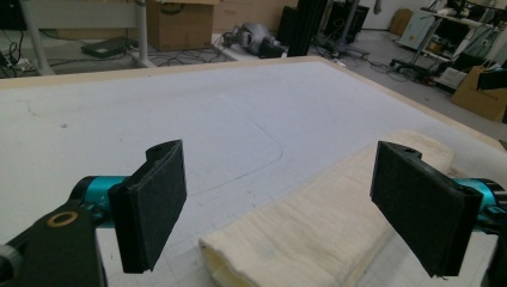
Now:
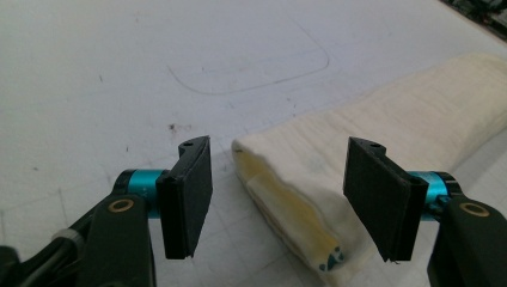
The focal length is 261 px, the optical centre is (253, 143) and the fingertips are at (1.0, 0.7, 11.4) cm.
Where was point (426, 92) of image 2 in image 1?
[357, 172]
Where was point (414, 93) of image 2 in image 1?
[348, 175]
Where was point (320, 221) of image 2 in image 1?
out of view
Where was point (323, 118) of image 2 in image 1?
[273, 209]
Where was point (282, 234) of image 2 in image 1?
out of view
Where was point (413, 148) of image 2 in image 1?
[345, 225]
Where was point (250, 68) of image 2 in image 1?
[215, 168]
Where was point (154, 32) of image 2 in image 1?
[135, 148]
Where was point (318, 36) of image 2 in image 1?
[272, 131]
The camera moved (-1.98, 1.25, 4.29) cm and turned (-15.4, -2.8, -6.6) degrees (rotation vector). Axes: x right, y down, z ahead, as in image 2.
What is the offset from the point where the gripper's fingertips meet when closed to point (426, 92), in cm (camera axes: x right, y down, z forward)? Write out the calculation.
Same point in image 1: (357, 172)
Lens distortion: small
Without the rotation = (357, 172) rotated by (15.4, 2.8, 6.6) degrees = (372, 114)
Disparity in x = 372 - 426 = -54 px
Pixels from centre = 372 - 253 = 119 px
Depth = (focal length * move right - pixels from centre * move ahead) / disparity = (261 * (-1.98) - 119 * 4.29) / (-54) = (-516.78 - 510.51) / (-54) = -1027.29 / (-54) = 19.0 cm
Right of the camera: about 12.7 cm
Down from the camera: about -3.8 cm
Offset = (right, down, depth) - fingertips = (12.7, -3.8, 19.0) - (1.0, 0.7, 11.4) = (11.7, -4.5, 7.6) cm
Between the fingers? no
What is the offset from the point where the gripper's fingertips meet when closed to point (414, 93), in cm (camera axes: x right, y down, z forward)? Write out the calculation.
Same point in image 1: (348, 175)
Lens distortion: small
Without the rotation = (348, 175) rotated by (15.4, 2.8, 6.6) degrees = (362, 116)
Disparity in x = 362 - 414 = -52 px
Pixels from centre = 362 - 253 = 109 px
Depth = (focal length * move right - pixels from centre * move ahead) / disparity = (261 * (-1.98) - 109 * 4.29) / (-52) = (-516.78 - 467.61) / (-52) = -984.39 / (-52) = 18.9 cm
Right of the camera = (x - centre x) * depth / focal length = (414 - 253) * 18.9 / 261 = 11.7 cm
Down from the camera = (y - centre y) * depth / focal length = (93 - 143) * 18.9 / 261 = -3.6 cm
Offset = (right, down, depth) - fingertips = (11.7, -3.6, 18.9) - (1.0, 0.7, 11.4) = (10.7, -4.3, 7.5) cm
Between the fingers? no
